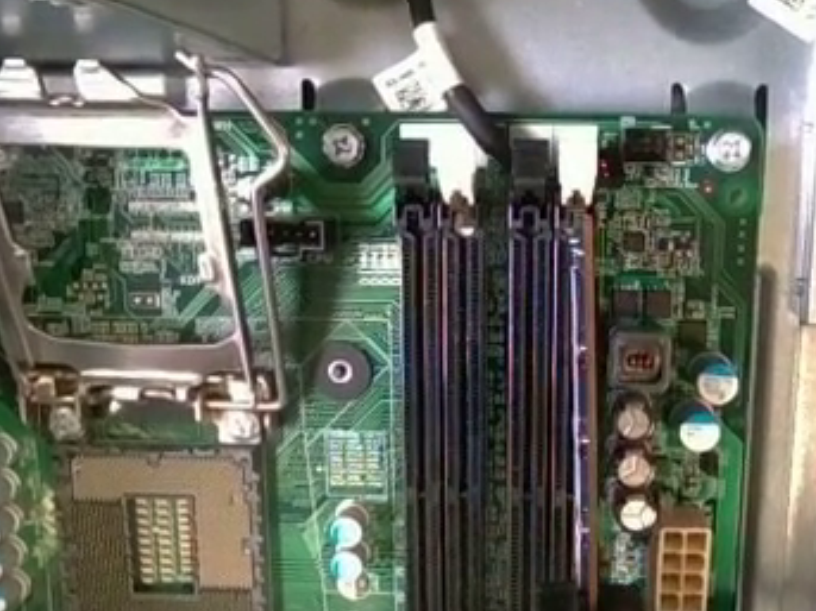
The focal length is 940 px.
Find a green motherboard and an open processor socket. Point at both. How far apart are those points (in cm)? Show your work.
Green motherboard: at (51, 250), depth ≈ 18.0 cm
Open processor socket: at (155, 536), depth ≈ 19.2 cm
Gap in the image plane ≈ 5.9 cm
Depth gap = 19.2 - 18.0 = 1.2 cm
Distance = √(gap in the image plane² + depth gap²) = √(5.9² + 1.2²) = 6.0 cm
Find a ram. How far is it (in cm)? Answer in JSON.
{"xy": [593, 490], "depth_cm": 17.4}
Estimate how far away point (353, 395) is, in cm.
18.5
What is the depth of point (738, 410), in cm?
18.4
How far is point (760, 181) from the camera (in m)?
0.177
